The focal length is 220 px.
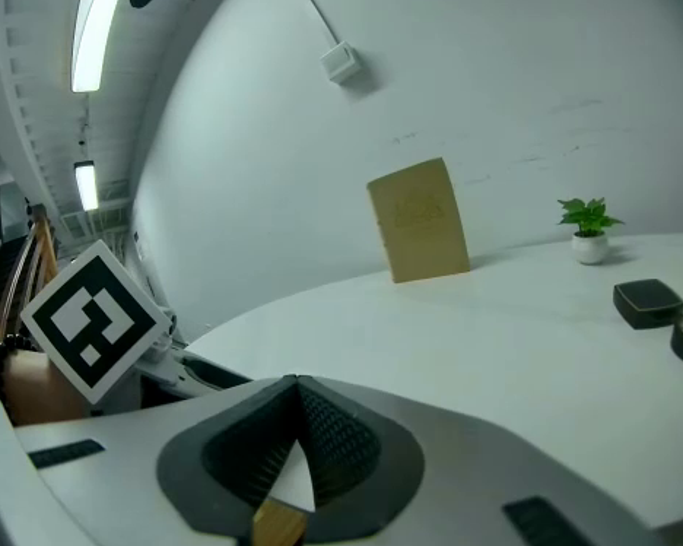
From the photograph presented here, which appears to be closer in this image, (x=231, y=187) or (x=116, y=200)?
(x=231, y=187)

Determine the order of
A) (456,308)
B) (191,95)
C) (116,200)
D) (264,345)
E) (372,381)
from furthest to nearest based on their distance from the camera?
1. (116,200)
2. (191,95)
3. (264,345)
4. (456,308)
5. (372,381)

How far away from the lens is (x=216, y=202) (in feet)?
3.478

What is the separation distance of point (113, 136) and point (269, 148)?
8.460 ft

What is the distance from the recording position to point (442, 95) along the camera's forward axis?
44.0 cm

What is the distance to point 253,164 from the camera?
0.823 m

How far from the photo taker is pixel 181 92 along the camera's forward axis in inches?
37.36

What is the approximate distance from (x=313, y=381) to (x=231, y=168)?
1097mm

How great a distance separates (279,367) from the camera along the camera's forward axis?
11.07 inches

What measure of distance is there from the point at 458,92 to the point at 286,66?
57.9 cm

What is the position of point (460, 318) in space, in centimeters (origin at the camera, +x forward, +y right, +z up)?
(28.2, 15.9, -6.0)

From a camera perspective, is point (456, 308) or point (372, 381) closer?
point (372, 381)

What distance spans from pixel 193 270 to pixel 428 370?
187.9 centimetres

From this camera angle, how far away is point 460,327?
26.4cm

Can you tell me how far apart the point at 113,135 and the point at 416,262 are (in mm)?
3201

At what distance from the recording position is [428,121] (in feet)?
1.583

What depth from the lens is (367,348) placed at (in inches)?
11.06

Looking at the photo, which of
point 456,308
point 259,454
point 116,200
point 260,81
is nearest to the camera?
point 259,454

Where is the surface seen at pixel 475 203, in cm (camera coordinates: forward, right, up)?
(49.8, 32.6, 16.3)

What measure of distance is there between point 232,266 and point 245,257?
0.564 ft

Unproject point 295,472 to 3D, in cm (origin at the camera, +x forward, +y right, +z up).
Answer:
(13.1, -2.8, -15.0)

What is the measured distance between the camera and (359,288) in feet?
1.827

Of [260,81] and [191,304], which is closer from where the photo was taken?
[260,81]
